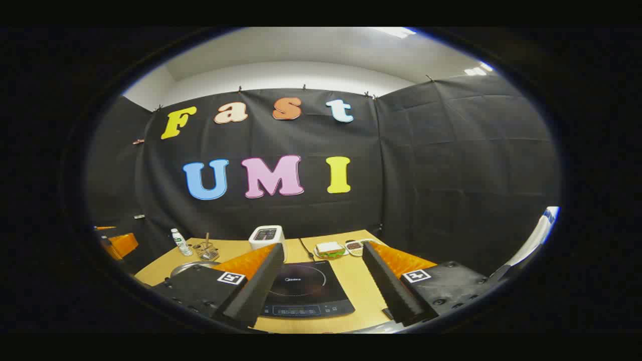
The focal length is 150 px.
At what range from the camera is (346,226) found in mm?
1013

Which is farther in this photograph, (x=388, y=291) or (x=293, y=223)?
(x=293, y=223)

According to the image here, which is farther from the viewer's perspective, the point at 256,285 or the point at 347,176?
the point at 347,176

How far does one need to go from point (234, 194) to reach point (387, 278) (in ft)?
3.027

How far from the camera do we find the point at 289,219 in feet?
2.950

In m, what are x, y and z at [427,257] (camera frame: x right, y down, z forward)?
(0.729, 0.512, 0.737)

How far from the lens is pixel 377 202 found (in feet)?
3.484

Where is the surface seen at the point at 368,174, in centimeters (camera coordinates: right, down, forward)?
(33.0, -14.1, 101.9)

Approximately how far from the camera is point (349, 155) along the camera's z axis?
3.169ft

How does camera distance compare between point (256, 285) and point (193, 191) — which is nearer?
point (256, 285)

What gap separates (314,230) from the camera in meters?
0.951

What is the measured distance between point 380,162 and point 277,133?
2.465 ft

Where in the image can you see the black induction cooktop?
[303, 288]

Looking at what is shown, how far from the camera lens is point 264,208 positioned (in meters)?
0.857

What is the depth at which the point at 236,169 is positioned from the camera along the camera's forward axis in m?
0.791

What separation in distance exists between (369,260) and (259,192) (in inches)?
32.75

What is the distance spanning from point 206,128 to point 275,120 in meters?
0.502

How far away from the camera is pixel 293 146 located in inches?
33.91
